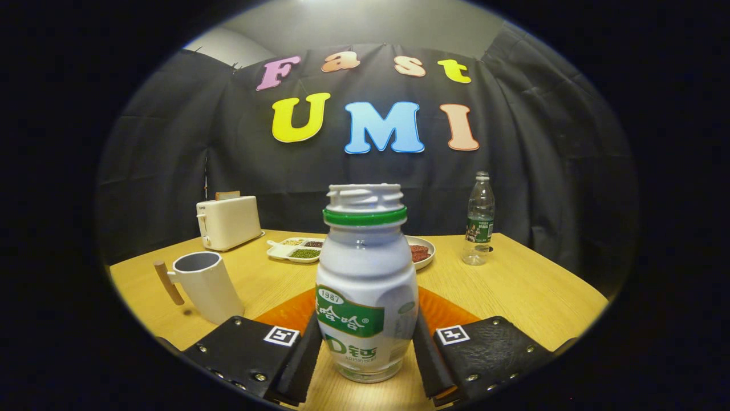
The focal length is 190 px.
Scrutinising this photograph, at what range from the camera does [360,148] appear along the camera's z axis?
752 millimetres

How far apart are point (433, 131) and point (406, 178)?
0.923 ft

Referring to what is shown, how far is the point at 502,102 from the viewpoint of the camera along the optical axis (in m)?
0.646

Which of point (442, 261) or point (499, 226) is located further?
point (499, 226)

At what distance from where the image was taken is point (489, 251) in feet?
1.345

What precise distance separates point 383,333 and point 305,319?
0.148ft

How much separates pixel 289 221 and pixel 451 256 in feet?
2.295

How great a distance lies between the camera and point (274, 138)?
30.56 inches

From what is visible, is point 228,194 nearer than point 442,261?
No

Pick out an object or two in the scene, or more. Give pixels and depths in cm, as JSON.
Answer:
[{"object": "white plastic green-collared bottle", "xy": [366, 285], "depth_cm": 7.5}, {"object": "orange coaster", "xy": [450, 314], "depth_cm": 8.9}]

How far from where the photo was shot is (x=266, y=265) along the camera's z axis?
359 millimetres

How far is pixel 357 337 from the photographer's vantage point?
0.076 metres

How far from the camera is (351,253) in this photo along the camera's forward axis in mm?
78

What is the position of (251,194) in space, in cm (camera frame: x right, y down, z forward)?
(-59.9, -10.9, 81.5)

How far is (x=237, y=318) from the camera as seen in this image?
0.207 feet

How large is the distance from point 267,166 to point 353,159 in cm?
43.2

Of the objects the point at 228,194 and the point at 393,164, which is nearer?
the point at 228,194

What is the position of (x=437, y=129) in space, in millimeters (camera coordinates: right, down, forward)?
(305, -429, 717)
